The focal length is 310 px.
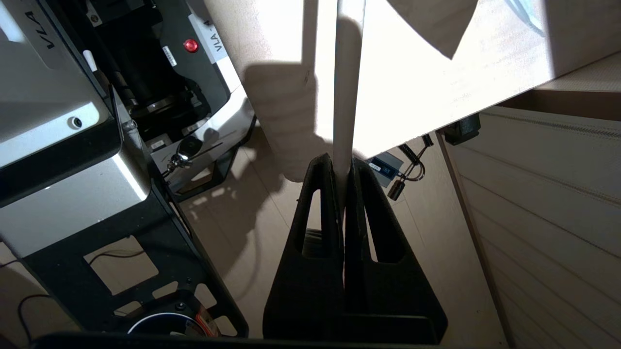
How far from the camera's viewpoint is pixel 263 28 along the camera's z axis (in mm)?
193

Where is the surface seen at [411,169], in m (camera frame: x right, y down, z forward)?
(0.320, -0.004, 1.008)

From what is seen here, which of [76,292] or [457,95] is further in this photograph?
[76,292]

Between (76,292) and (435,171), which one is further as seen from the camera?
(435,171)

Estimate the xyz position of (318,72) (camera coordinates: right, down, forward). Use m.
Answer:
(0.005, -0.063, 0.202)

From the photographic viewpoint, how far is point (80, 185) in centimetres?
29.2

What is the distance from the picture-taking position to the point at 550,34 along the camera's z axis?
213 millimetres

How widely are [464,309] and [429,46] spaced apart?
4.099ft

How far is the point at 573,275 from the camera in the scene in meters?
0.660

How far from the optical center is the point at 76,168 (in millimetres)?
292

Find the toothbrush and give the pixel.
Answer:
(346,87)

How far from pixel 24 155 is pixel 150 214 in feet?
0.394

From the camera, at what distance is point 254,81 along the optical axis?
0.201 meters

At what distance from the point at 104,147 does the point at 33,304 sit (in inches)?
43.59

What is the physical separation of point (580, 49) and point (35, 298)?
4.699ft

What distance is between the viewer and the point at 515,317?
43.00 inches

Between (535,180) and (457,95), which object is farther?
(535,180)

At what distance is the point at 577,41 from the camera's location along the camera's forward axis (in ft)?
0.709
